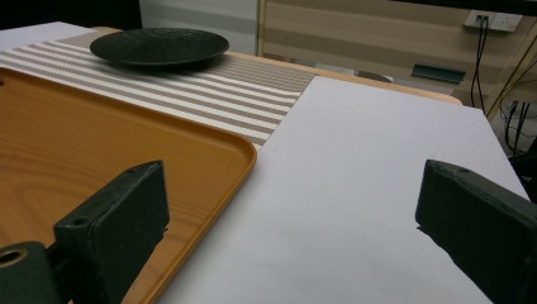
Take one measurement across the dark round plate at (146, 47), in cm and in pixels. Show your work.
Physical span ≈ 20.3 cm
Opposite edges: (90, 46), (228, 46)
Span in pixels = 228 - 90 = 138 px
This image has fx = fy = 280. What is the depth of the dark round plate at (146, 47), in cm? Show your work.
Distance = focal length * physical span / span in pixels = 280 * 20.3 / 138 = 41.2 cm
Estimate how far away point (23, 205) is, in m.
0.18
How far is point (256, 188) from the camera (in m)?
0.22
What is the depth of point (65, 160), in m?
0.22
